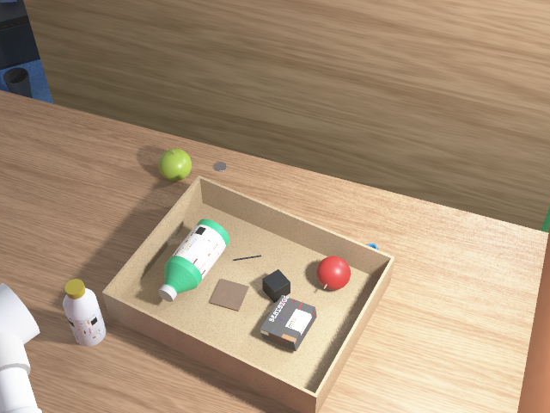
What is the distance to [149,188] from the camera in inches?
61.93

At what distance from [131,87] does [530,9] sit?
991 millimetres

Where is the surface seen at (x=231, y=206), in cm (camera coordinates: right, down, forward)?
(-8.2, -0.1, 150.0)

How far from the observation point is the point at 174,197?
155.7 centimetres

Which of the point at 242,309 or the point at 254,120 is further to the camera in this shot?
the point at 254,120

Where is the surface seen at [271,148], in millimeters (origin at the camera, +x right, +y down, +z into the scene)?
(-8, -144, 1971)

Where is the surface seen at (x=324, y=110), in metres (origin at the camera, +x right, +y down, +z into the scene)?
(0.113, -0.219, 1.814)

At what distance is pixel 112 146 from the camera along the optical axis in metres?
1.648

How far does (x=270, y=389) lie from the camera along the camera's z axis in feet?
4.130

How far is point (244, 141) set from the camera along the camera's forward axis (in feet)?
6.522

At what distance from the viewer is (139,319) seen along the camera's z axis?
52.14 inches

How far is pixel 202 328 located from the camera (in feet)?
4.464

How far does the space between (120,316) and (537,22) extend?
3.025ft

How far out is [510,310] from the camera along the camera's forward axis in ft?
4.540

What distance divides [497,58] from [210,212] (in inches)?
25.01

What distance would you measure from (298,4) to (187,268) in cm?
61.2

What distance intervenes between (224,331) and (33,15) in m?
1.007

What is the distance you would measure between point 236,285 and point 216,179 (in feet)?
0.870

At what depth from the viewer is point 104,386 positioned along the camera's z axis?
4.246 feet
